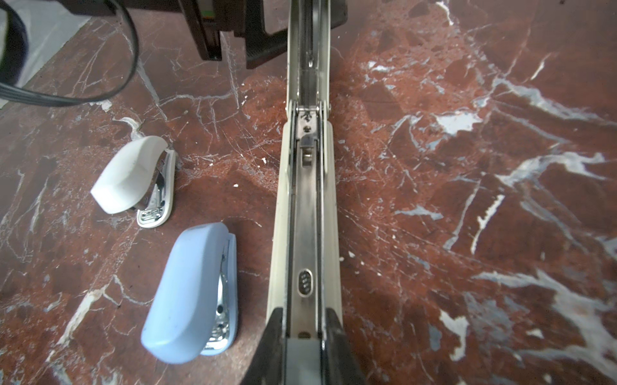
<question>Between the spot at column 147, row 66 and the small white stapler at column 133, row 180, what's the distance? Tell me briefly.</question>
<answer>Just about 0.182 m.</answer>
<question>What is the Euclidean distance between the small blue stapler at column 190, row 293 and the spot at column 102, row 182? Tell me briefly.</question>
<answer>Approximately 0.093 m.</answer>
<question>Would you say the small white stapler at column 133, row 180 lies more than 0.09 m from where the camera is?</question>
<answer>yes</answer>
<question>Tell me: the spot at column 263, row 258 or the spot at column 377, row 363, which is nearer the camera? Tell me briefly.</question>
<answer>the spot at column 377, row 363</answer>
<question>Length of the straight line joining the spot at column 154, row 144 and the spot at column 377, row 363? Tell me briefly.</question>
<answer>approx 0.187 m</answer>
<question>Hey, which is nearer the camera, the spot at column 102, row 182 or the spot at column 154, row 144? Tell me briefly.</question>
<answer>The spot at column 102, row 182, by the look of it.</answer>
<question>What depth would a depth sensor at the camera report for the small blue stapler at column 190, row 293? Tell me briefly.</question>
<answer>About 0.096 m.</answer>
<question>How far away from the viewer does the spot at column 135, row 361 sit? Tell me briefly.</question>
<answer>I'd say 0.127 m.</answer>
